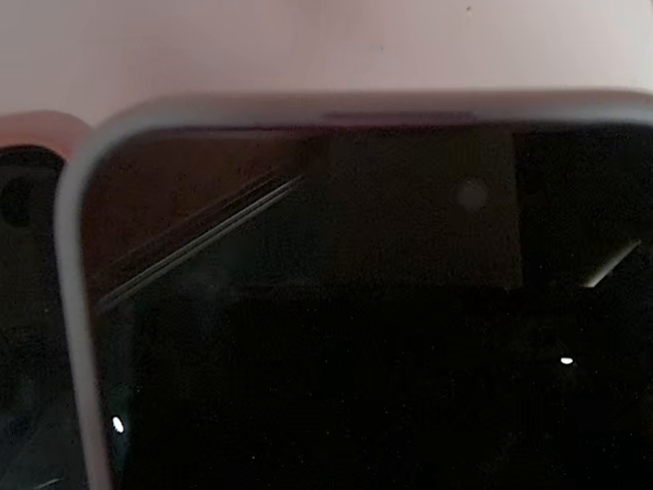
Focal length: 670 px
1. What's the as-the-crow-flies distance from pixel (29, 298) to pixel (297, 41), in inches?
~3.8 in
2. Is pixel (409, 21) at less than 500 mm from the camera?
yes
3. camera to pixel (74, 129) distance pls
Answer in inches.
~7.1 in
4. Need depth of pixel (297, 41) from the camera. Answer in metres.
~0.199 m
